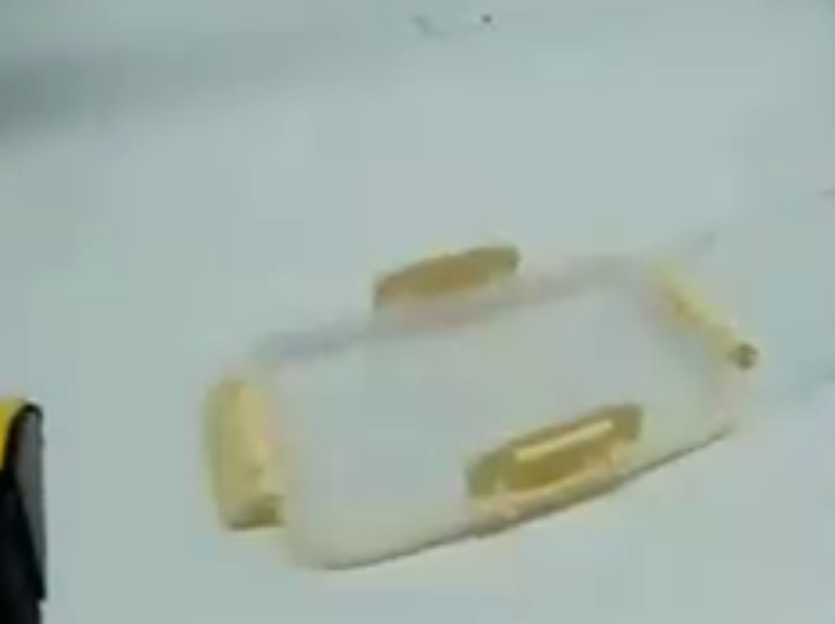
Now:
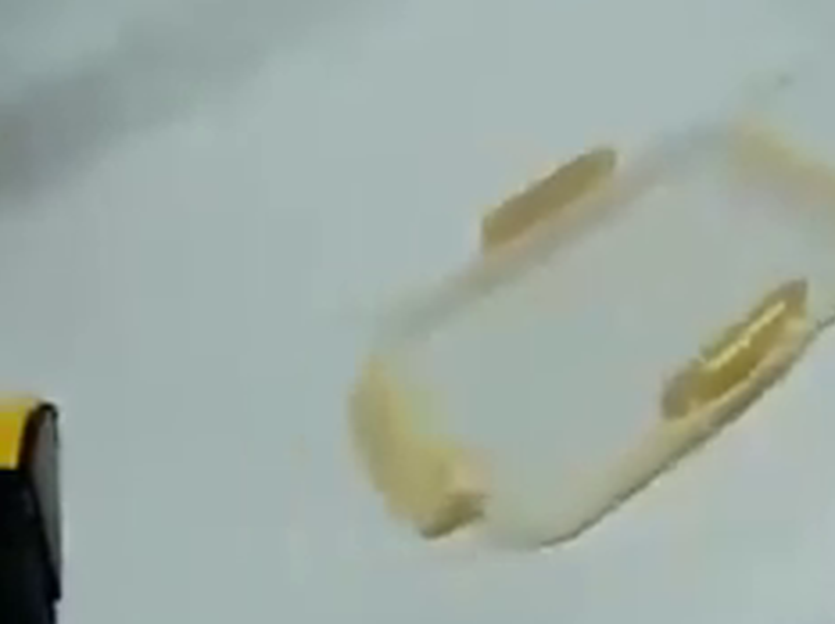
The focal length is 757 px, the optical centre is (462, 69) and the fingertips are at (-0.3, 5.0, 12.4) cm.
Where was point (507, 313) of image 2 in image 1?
[372, 365]
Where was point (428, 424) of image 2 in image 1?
[262, 435]
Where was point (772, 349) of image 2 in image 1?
[593, 463]
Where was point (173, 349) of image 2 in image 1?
[77, 313]
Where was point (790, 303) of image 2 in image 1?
[619, 425]
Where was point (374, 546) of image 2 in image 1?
[180, 520]
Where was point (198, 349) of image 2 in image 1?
[98, 319]
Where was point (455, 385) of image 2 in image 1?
[302, 411]
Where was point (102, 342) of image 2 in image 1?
[17, 288]
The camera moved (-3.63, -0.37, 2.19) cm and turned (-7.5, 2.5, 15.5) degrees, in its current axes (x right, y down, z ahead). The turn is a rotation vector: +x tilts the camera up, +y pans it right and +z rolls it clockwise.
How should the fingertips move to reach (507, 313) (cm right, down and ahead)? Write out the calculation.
Same point in image 1: (372, 365)
Lens distortion: noticeable, but triangulation still works here
With the camera's turn undone = (372, 365) rotated by (7.5, -2.5, -15.5) degrees = (410, 275)
Shift in x = 410 - 507 = -97 px
Pixels from centre = 410 - 462 = -52 px
Depth = (focal length * move right - pixels from centre * move ahead) / shift = (757 * (-3.63) - (-52) * 2.19) / (-97) = (-2747.91 - (-113.88)) / (-97) = -2634.03 / (-97) = 27.2 cm
Right of the camera ~ 1.7 cm
Down from the camera ~ 9.1 cm
Offset = (right, down, depth) - fingertips = (1.7, 9.1, 27.2) - (-0.3, 5.0, 12.4) = (2.0, 4.1, 14.8) cm
Between the fingers? no
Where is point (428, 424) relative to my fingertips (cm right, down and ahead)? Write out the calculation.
Same point in image 1: (262, 435)
Lens distortion: too large to triangulate
Depth by eye ~ 23.6 cm
Right of the camera ~ -1.1 cm
Down from the camera ~ 12.0 cm
Offset = (right, down, depth) - fingertips = (-1.1, 12.0, 23.6) - (-0.3, 5.0, 12.4) = (-0.8, 7.0, 11.2) cm
Between the fingers? no
